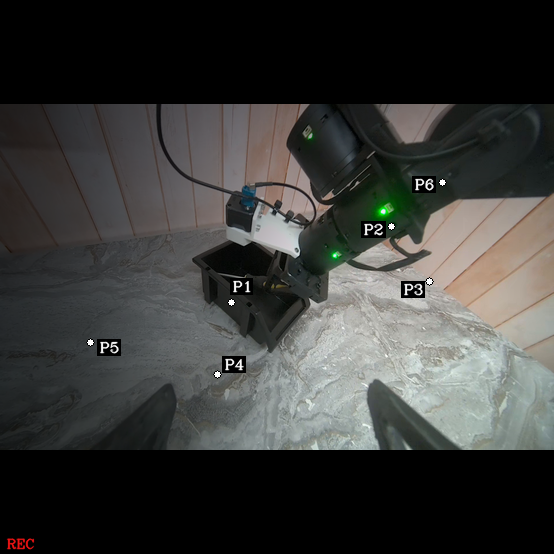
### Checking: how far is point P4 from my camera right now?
27.6 cm

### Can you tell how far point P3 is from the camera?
54.2 cm

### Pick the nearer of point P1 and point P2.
point P2

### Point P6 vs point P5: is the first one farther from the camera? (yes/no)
no

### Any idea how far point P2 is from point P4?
26.9 cm

